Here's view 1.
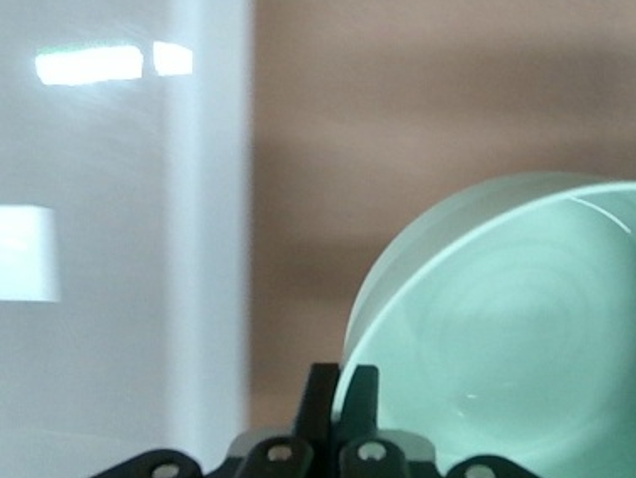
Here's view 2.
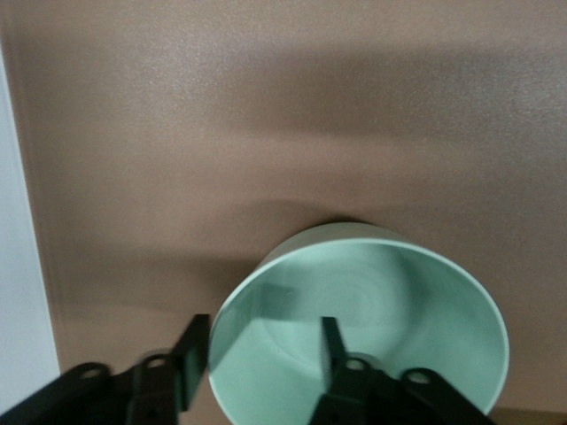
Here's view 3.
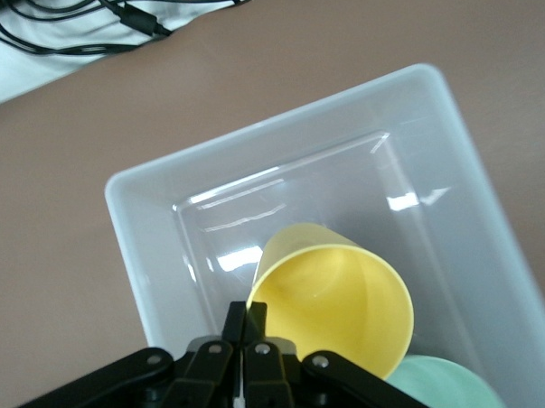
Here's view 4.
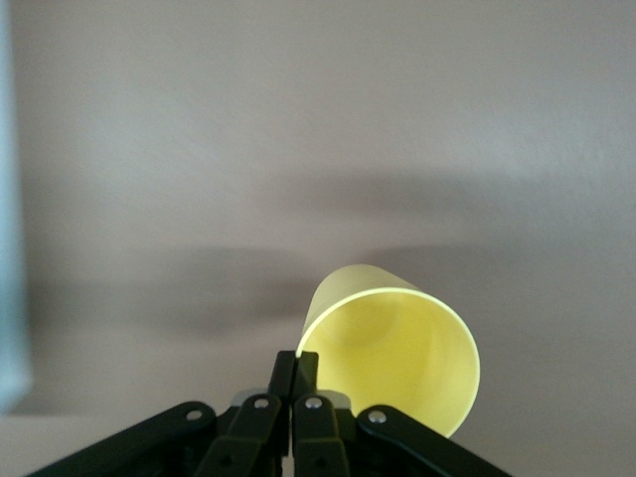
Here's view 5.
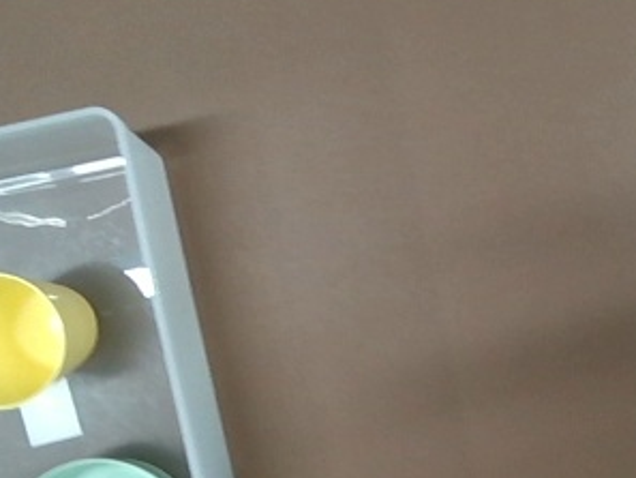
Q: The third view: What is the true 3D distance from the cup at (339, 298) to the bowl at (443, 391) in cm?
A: ~13.9 cm.
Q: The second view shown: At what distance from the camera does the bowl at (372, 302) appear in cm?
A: ~17.6 cm.
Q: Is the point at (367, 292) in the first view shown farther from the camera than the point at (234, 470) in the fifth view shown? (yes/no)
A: No.
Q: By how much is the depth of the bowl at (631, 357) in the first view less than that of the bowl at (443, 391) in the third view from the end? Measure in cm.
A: 8.5 cm.
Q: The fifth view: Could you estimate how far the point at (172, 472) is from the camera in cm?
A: ~56.2 cm.
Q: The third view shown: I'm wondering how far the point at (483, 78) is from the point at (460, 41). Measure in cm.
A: ~4.2 cm.
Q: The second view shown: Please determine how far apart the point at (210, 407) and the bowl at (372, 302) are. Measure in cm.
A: ~12.2 cm.
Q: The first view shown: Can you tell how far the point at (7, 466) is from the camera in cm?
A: ~35.2 cm.
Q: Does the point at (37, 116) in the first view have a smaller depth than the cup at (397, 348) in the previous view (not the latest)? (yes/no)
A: No.
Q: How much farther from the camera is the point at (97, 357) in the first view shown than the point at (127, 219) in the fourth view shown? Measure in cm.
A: 4.7 cm.
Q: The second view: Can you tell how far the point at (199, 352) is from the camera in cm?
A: ~14.2 cm.
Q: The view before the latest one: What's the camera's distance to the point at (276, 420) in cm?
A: ~11.1 cm.
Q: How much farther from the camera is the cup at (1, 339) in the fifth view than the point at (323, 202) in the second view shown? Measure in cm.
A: 37.5 cm.
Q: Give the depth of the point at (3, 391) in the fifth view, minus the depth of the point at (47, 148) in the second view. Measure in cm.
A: 35.2 cm.
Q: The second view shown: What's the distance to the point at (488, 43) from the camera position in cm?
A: ~13.4 cm.
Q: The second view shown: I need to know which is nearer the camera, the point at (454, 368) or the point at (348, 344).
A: The point at (454, 368).
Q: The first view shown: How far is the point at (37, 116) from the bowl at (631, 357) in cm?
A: ~26.6 cm.
